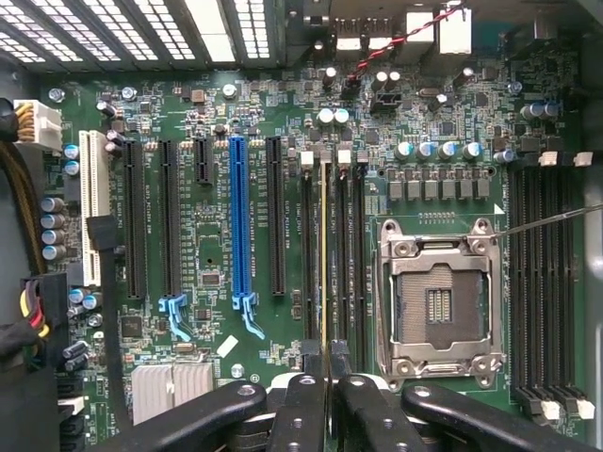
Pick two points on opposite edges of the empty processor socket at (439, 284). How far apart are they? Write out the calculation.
Physical span ≈ 8.5 cm
Edges: (439, 234), (439, 377)
Span in the image = 377 - 234 = 143 px
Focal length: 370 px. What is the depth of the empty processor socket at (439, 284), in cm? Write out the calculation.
Distance from the camera = focal length * physical span / span in the image = 370 * 8.5 / 143 = 22.0 cm
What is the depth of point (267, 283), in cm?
22.0
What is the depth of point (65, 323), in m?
0.214
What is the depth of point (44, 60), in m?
0.200
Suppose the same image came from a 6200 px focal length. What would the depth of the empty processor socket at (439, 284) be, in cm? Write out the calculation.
Distance from the camera = focal length * physical span / span in the image = 6200 * 8.5 / 143 = 368.5 cm
